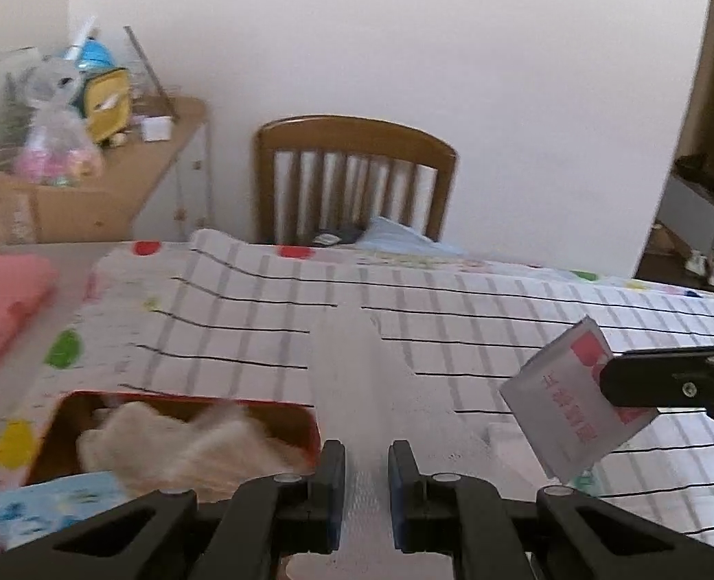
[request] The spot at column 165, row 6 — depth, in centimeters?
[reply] around 100.9 cm
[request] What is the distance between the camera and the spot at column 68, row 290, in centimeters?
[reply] around 52.5 cm
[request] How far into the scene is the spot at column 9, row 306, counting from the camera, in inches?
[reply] around 17.7 in
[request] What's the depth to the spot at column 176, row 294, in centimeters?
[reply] around 50.4 cm
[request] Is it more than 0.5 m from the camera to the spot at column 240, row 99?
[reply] yes
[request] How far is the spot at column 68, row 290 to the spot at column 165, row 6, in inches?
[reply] around 32.6 in
